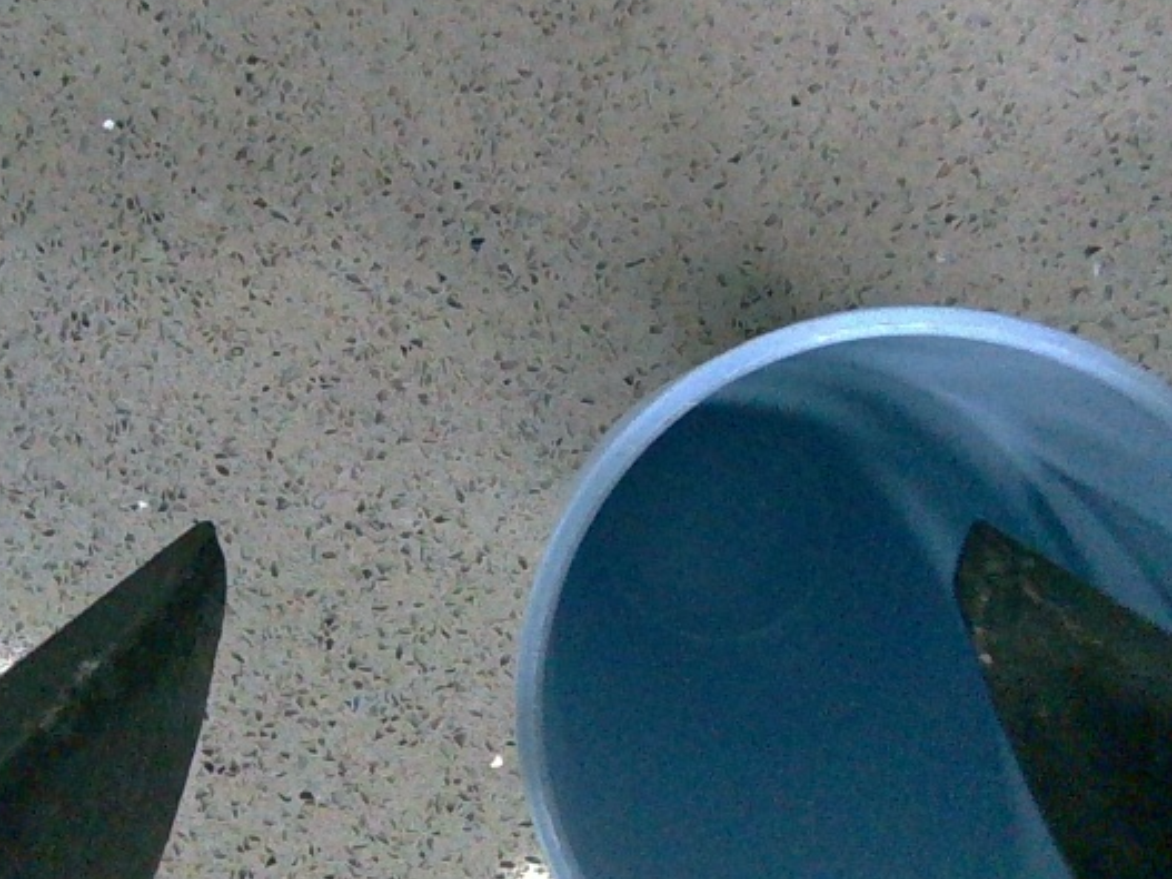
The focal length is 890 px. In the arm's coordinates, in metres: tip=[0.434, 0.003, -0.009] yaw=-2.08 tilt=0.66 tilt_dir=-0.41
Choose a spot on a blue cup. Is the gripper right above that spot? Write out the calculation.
Blue cup: at (832, 461)
Going straight down, the gripper lands at: (575, 556)
Offset right in the image ~ 0.056 m
Offset up in the image ~ 0.015 m
Image right, in the arm's axes = (cos(yaw), sin(yaw)) = (cos(-2.08), sin(-2.08)) = (-0.487, -0.873)
Image up, in the arm's axes = (-sin(yaw), cos(yaw)) = (0.873, -0.487)
Move = offset right * image right + offset up * image up = 0.056 * (-0.487, -0.873) + 0.015 * (0.873, -0.487) = (-0.014, -0.056) m
New position = tip + move = (0.434, 0.003) + (-0.014, -0.056) = (0.420, -0.053) m
Distance to move = sqrt((-0.014)**2 + (-0.056)**2) = 0.058 m
Lined up (within 0.02 m)? 0.058 >= 0.02, so no
